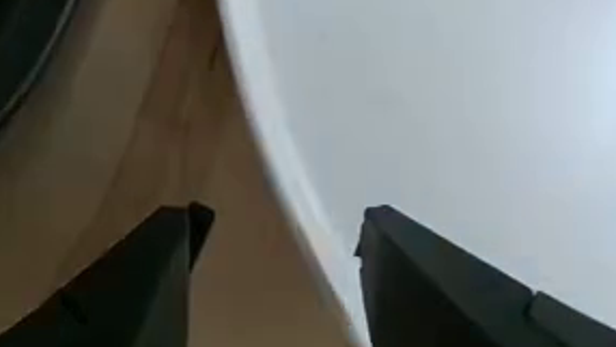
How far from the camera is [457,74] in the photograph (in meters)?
0.168

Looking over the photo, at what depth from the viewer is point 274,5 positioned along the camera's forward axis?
143 mm

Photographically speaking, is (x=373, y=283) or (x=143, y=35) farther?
(x=143, y=35)

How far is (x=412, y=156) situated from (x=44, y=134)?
0.263 ft

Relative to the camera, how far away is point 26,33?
105mm

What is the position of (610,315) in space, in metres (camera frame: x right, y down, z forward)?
(0.074, 0.035, 0.186)

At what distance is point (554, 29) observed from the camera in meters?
0.183

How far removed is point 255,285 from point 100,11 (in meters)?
0.063

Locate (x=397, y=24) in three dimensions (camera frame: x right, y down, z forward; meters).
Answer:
(0.020, -0.034, 0.160)

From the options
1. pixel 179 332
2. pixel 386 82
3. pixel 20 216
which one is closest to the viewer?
pixel 179 332

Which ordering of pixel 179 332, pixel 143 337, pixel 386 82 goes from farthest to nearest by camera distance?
1. pixel 386 82
2. pixel 179 332
3. pixel 143 337

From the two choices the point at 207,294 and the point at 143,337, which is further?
the point at 207,294

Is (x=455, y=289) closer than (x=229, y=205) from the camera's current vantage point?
Yes

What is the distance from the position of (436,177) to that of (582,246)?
0.047 metres

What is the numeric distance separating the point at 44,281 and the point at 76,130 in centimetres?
2.8

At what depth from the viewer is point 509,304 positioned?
7.8 centimetres

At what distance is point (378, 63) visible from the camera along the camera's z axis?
157 mm

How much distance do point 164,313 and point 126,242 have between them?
1.4cm

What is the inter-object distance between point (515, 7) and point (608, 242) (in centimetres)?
6.4

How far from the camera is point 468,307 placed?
0.077 m

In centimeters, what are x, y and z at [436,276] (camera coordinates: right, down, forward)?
(1.4, 1.2, 8.4)

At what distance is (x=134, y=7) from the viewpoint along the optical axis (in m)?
0.134

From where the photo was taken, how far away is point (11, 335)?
0.211 ft
